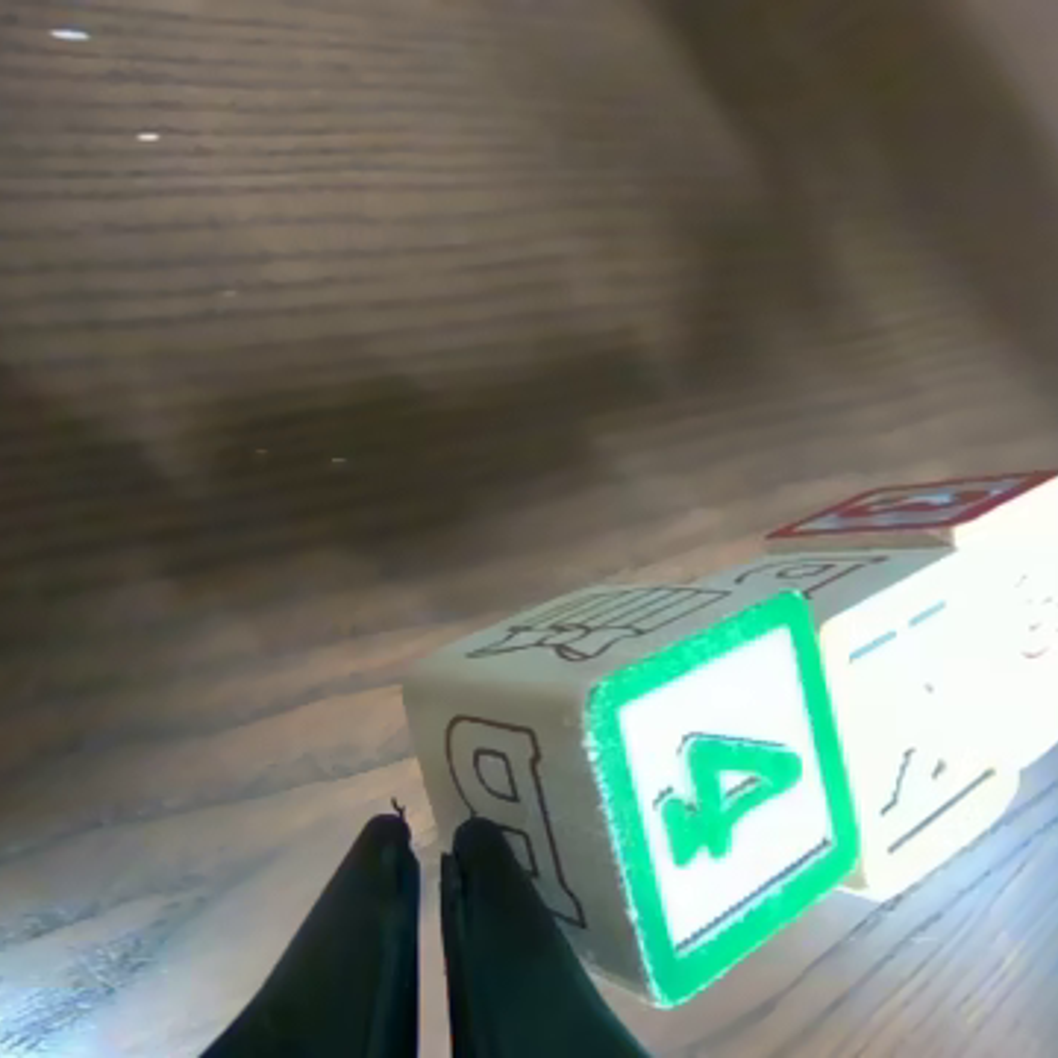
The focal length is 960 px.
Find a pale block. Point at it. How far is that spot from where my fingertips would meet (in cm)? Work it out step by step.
Where the fingertips would meet: pixel (423, 869), depth ≈ 9.5 cm
Pale block: pixel (624, 730), depth ≈ 7.9 cm
Forward = object depth - fingertip depth = 7.9 - 9.5 = -1.6 cm
Right of the fingertips ≈ 1.7 cm
Down from the fingertips ≈ -1.7 cm
Distance = √(forward² + right² + down²) = √((-1.6)² + 1.7² + (-1.7)²) = 2.9 cm
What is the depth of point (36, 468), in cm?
13.2
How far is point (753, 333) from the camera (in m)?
0.23
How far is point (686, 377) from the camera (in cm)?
21.4
